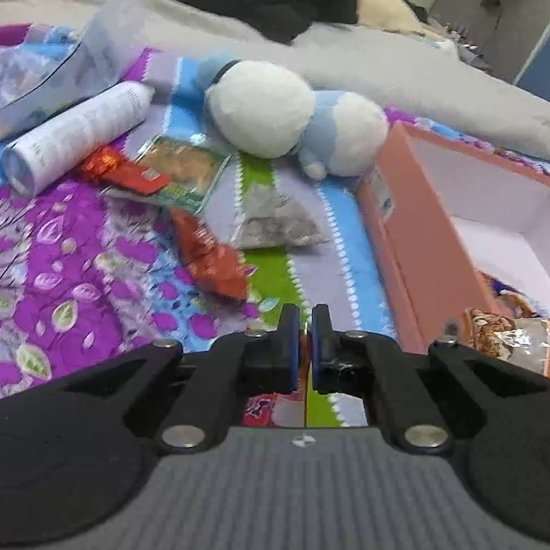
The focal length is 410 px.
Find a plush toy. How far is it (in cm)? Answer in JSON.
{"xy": [265, 110], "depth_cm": 47.3}
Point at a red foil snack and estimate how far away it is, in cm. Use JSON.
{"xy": [213, 263], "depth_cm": 36.4}
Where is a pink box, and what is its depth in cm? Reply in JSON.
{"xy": [476, 206], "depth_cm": 59.4}
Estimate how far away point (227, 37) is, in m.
0.658
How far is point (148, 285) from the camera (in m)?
0.329
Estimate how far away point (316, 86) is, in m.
0.652
